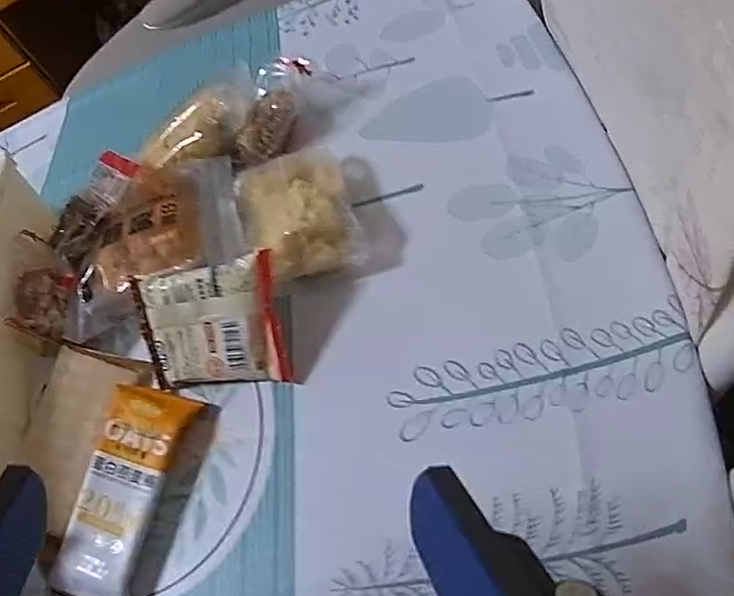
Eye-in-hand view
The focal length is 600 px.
> how far away is the point at (11, 555) from the camera in this shot
A. 13.9 centimeters B. 8.5 centimeters
B. 8.5 centimeters
> Please verify whether the lens is less than 60 centimeters from the point at (580, 87).
A. Yes B. No
A. Yes
> Which of these is closer to the viewer: the point at (634, 8) or the point at (518, 251)?
A. the point at (634, 8) B. the point at (518, 251)
A. the point at (634, 8)
> Which one is deeper in the image, the point at (71, 160) or the point at (682, 301)?
A. the point at (71, 160) B. the point at (682, 301)
A. the point at (71, 160)
> Checking: how far is the point at (634, 8) from the point at (682, 301)?
A. 14.3 centimeters B. 7.7 centimeters C. 26.6 centimeters D. 49.5 centimeters
A. 14.3 centimeters
